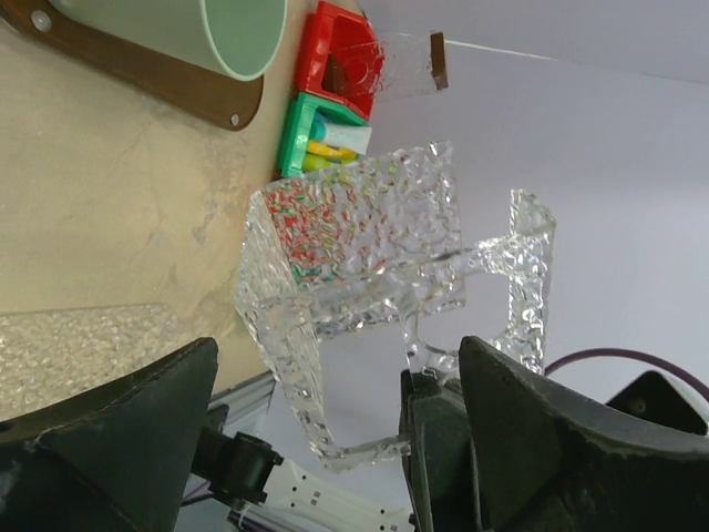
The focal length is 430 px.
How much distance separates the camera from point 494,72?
81.8 cm

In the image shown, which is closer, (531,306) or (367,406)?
(531,306)

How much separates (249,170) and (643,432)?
0.579 meters

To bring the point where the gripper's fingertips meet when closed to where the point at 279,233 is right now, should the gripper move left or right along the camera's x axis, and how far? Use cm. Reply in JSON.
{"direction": "left", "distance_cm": 2.9}

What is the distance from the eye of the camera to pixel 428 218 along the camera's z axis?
20.3 cm

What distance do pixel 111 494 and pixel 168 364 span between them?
0.034 metres

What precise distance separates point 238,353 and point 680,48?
851 mm

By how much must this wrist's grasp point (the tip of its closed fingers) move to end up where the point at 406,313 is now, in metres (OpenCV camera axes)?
(0.022, -0.011, -0.015)

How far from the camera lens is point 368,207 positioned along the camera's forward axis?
20.1 centimetres

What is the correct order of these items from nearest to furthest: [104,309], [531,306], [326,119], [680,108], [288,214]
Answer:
[531,306] < [288,214] < [104,309] < [326,119] < [680,108]

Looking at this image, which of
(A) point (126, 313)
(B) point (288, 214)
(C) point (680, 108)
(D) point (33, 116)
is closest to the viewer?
(B) point (288, 214)

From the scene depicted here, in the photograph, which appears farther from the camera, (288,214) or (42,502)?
(288,214)

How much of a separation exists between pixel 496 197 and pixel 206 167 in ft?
1.767

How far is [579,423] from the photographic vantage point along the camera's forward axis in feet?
0.231

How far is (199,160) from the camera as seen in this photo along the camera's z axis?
0.481m

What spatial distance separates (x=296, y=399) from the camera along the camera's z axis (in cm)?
15.5

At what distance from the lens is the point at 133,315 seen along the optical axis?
0.454 metres

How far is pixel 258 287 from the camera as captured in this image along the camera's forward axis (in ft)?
0.503

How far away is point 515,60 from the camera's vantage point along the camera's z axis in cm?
81.0

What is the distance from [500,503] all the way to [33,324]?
0.385 m

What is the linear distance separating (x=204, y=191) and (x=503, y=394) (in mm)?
475

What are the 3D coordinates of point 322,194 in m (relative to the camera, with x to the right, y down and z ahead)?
(-0.017, -0.034, 0.195)

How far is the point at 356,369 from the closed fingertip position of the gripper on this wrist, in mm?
749

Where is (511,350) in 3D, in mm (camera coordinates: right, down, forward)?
(54, 29, 154)

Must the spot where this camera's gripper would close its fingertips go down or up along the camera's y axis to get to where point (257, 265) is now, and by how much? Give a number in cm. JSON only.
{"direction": "up", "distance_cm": 2.6}

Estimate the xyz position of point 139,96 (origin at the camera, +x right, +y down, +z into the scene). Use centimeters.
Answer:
(-19.5, -15.2, 37.6)

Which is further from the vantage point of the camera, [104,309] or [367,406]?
[367,406]
